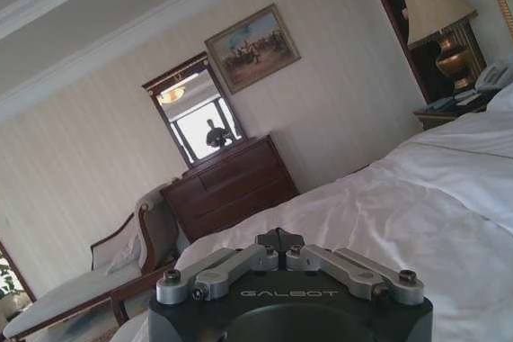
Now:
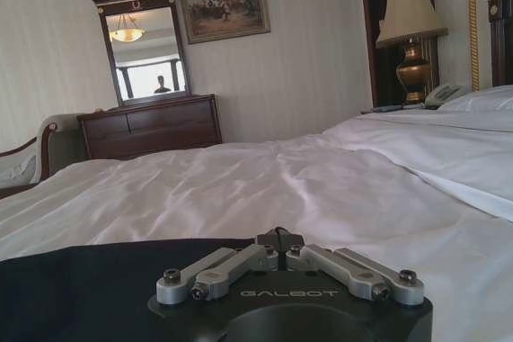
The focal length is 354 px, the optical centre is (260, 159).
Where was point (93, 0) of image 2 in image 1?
[143, 86]
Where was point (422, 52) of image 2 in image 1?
[457, 39]
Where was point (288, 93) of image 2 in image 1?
[335, 107]
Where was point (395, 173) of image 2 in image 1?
[471, 223]
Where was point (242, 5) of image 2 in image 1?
[268, 44]
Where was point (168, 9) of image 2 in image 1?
[205, 71]
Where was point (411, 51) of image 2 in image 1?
[446, 42]
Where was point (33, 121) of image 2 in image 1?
[124, 201]
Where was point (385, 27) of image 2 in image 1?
[413, 30]
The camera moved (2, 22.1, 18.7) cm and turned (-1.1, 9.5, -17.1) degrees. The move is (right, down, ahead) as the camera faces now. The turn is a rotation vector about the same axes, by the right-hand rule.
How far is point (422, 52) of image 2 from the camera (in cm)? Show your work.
Same point in image 1: (457, 39)
Lens distortion: small
With the camera's turn undone = (457, 39) rotated by (1.1, -9.5, 17.1) degrees = (412, 92)
Parallax in y = 92 - 52 = 40 px
Pixels from centre = 92 - 159 = -67 px
Depth = (focal length * move down - pixels from centre * move ahead) / parallax = (354 * 22.1 - (-67) * 18.7) / 40 = (7823.4 - (-1252.9)) / 40 = 9076.3 / 40 = 226.9 cm
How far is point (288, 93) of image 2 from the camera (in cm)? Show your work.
Same point in image 1: (335, 107)
Lens distortion: small
With the camera's turn undone = (335, 107) rotated by (1.1, -9.5, 17.1) degrees = (289, 117)
Parallax in y = 117 - 93 = 24 px
Pixels from centre = 117 - 159 = -42 px
Depth = (focal length * move down - pixels from centre * move ahead) / parallax = (354 * 22.1 - (-42) * 18.7) / 24 = (7823.4 - (-785.4)) / 24 = 8608.8 / 24 = 358.7 cm
